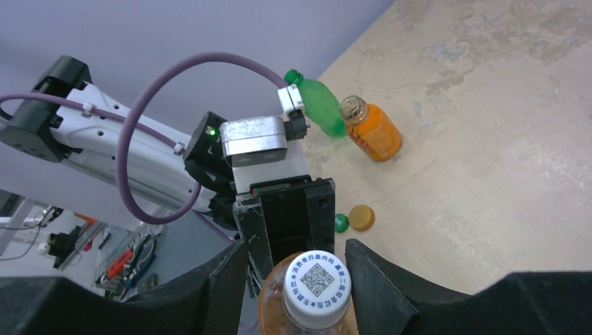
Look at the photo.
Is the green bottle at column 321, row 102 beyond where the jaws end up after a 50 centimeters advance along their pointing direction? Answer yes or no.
no

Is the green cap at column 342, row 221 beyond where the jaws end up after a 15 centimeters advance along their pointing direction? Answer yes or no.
yes

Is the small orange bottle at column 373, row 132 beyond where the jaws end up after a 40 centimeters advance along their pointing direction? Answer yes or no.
no

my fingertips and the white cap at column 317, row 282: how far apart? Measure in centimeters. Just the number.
2.5

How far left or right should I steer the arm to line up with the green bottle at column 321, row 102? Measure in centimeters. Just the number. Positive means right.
+4.2

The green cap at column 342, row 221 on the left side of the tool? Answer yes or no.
no

